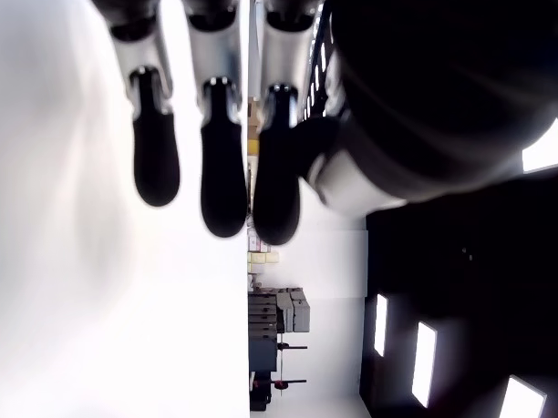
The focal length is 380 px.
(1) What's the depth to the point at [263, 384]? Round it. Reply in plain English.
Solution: The camera sees the point at [263, 384] at a depth of 134 in.
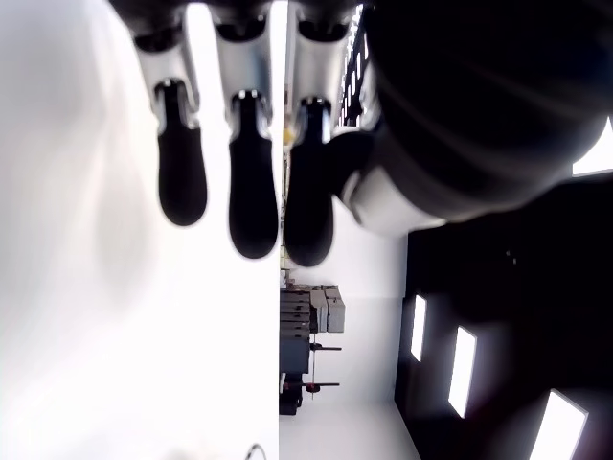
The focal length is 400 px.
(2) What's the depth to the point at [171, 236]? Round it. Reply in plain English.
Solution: The camera sees the point at [171, 236] at a depth of 6 in.
